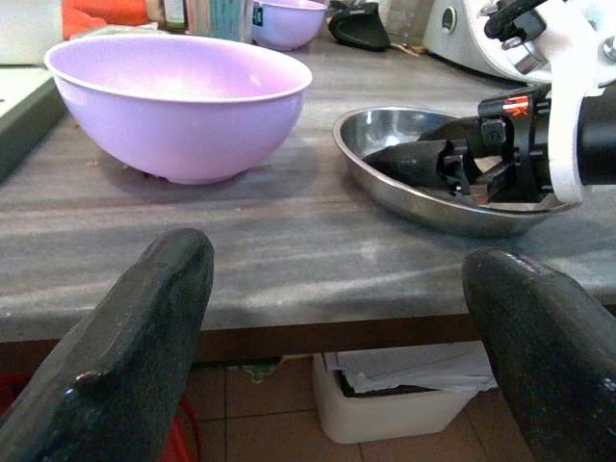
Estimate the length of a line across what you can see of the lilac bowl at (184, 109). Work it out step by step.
Physical size ~ 11.9 cm
Endpoints: (63, 99), (297, 119)
Apparent size = sqrt((297 - 63)**2 + (119 - 99)**2) = 235 px
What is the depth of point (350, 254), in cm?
19.9
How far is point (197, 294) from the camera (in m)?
0.087
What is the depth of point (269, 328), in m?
0.178
